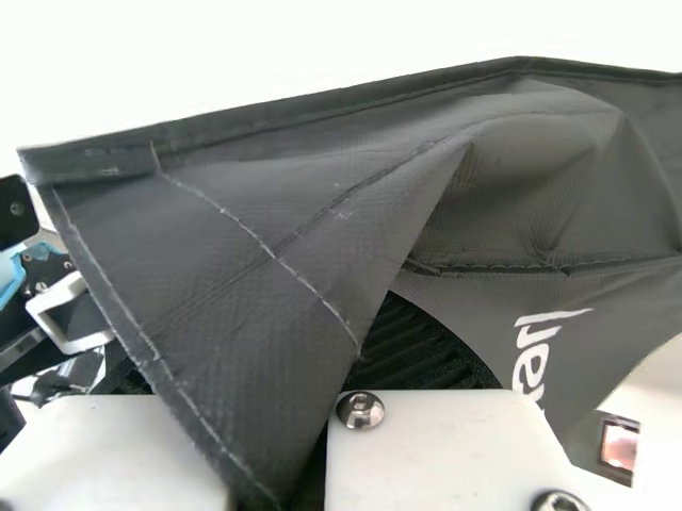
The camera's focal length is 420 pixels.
1. What depth would a depth sensor at the camera report for point <59, 73>?
Depth: 668 millimetres.
2. What's the depth to point <655, 480>?
Point <655, 480> sits about 367 millimetres away.
3. i need the depth for point <606, 28>
433 millimetres from the camera.
4. Which is farther out, point <644, 422> or point <220, 21>?
Probably point <220, 21>.
5. Please estimate how far point <664, 365> lies from point <220, 21>.
Approximately 674 millimetres.
6. how far point <604, 434> from point <59, 73>
Looks like 898 millimetres.
